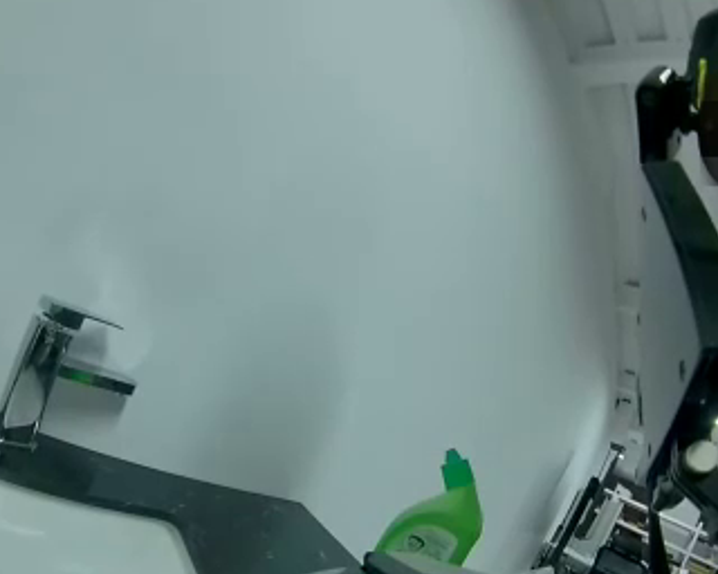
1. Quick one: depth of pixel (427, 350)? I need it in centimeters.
81.1 cm.
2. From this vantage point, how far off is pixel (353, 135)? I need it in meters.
0.623 m.
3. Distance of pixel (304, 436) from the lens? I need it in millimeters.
591 mm.
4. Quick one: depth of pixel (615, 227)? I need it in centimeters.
197.7 cm.
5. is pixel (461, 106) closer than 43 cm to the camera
No.
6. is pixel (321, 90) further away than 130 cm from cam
No.
